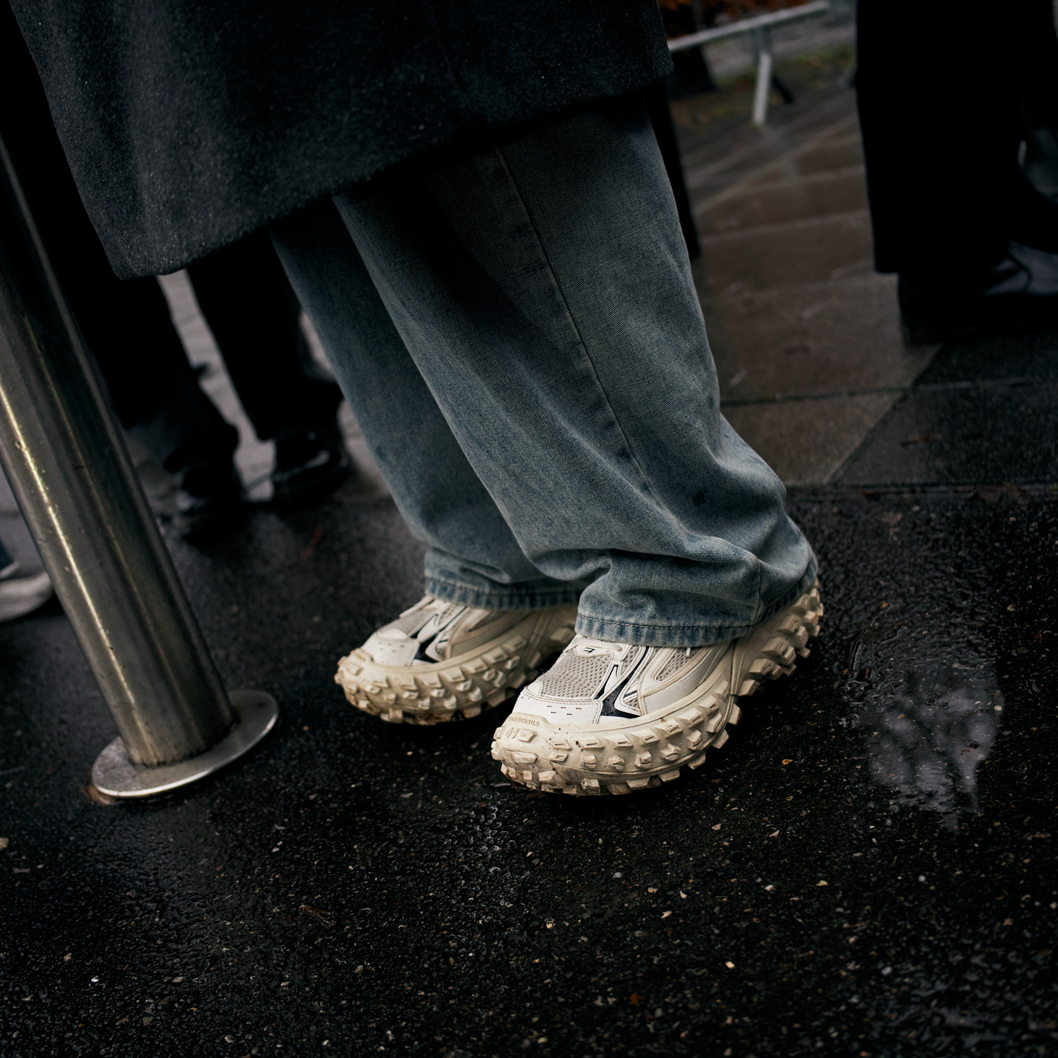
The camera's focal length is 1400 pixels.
The physical length of the pole base plate comes to roughly 0.19 m.
Looking through the camera, the white chunky sneaker near column 642, row 706 is about 1.10 m away.
The width across the white chunky sneaker near column 642, row 706 works out to 0.11 m.
